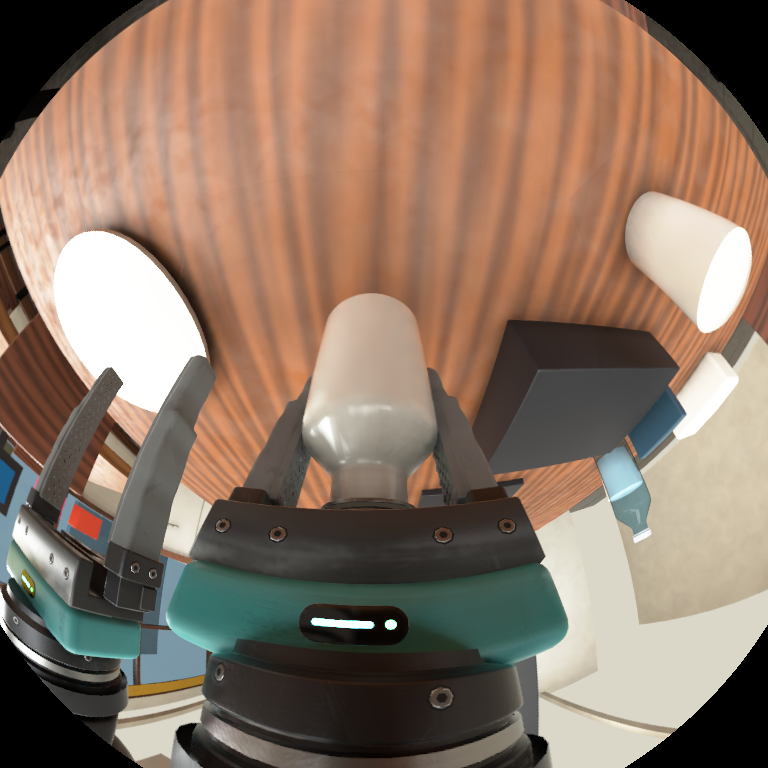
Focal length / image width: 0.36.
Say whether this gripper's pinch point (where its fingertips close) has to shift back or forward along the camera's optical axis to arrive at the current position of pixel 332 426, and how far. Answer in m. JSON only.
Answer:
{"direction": "back", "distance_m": 0.078}

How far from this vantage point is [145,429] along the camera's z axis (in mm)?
358

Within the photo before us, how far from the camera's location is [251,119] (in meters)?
0.104

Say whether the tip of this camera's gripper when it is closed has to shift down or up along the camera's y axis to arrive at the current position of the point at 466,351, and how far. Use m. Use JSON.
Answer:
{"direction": "up", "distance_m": 0.031}

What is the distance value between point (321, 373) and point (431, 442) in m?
0.051

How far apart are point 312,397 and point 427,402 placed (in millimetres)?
44

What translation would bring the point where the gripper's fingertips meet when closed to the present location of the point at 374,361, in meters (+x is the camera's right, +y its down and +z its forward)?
(0.003, -0.007, -0.066)

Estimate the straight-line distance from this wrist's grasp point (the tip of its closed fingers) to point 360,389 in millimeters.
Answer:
76

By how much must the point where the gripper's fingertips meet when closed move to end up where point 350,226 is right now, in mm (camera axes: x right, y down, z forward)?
(-17, -111, 3)

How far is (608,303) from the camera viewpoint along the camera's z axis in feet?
0.687

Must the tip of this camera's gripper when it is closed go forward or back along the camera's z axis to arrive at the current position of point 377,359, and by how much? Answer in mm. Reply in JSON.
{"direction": "back", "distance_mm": 65}

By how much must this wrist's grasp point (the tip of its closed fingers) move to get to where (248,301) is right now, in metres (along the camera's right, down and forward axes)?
(-0.111, -0.070, 0.042)

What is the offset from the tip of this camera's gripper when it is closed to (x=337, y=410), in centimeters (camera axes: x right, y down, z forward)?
(-0.9, 1.0, -7.8)

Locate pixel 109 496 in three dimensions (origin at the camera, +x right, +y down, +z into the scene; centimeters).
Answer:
(-271.5, 111.3, 154.6)

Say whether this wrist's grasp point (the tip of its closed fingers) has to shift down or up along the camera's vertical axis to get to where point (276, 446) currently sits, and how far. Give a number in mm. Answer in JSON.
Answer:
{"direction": "down", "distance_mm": 25}

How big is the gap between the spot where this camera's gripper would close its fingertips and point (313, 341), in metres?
0.104

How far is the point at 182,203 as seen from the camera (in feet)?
0.452

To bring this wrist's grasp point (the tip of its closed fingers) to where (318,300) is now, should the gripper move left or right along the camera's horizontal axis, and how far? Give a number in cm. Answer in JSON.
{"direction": "left", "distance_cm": 4.8}

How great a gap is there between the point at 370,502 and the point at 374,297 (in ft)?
0.329

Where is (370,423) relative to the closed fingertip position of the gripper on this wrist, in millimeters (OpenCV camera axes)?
(2, 14, -80)
